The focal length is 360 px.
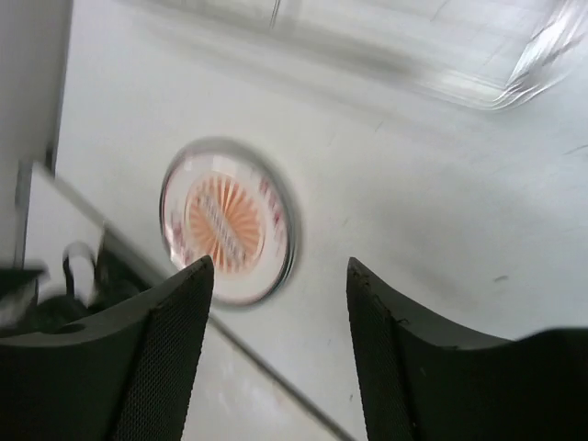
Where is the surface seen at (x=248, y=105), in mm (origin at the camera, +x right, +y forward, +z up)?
(-46, 358, 121)

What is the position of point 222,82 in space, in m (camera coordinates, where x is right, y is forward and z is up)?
(-0.073, 0.368, 0.148)

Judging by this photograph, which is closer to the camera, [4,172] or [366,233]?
[366,233]

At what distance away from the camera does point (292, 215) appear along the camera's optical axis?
35.8 cm

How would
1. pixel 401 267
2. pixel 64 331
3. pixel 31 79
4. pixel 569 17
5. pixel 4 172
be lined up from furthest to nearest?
pixel 4 172 → pixel 31 79 → pixel 401 267 → pixel 569 17 → pixel 64 331

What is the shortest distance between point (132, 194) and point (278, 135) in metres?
0.24

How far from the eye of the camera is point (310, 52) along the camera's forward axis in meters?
0.32

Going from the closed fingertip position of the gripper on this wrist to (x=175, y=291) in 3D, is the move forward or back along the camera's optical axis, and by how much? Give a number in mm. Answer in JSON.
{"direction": "back", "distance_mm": 45}

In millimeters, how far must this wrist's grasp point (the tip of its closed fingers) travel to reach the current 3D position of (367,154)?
190

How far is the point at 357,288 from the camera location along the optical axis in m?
0.12

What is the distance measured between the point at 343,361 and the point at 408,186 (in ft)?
0.62

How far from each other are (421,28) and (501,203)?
0.14 m

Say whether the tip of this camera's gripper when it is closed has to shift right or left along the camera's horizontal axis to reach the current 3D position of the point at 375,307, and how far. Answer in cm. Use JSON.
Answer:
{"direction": "right", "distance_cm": 2.8}

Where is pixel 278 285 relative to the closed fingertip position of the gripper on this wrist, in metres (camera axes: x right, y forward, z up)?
(-0.010, 0.225, -0.045)

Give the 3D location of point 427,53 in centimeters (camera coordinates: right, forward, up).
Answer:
(10.1, 26.9, 13.0)

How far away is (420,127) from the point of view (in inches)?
11.12

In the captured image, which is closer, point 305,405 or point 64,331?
point 64,331

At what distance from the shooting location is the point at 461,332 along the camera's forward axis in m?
0.08

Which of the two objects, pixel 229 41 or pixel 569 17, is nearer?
pixel 569 17

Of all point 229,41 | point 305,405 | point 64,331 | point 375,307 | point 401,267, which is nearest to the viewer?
point 64,331

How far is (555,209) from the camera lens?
24.9 centimetres

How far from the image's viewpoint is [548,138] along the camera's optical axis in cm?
24.3

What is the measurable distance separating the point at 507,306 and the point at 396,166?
14.0 cm

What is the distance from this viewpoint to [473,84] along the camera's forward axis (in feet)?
0.85

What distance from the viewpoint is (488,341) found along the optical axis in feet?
0.22

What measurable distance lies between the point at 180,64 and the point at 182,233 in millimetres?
189

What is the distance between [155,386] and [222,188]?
12.19 inches
